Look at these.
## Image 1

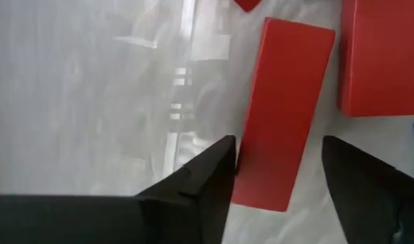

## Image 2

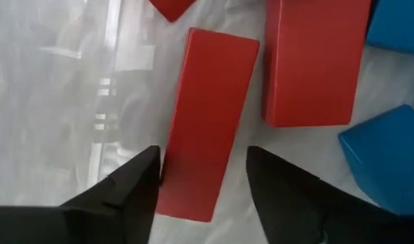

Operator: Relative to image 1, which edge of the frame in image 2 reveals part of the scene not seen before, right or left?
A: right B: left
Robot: A: right
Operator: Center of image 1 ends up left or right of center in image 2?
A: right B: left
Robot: B: left
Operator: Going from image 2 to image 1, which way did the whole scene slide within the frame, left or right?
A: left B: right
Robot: B: right
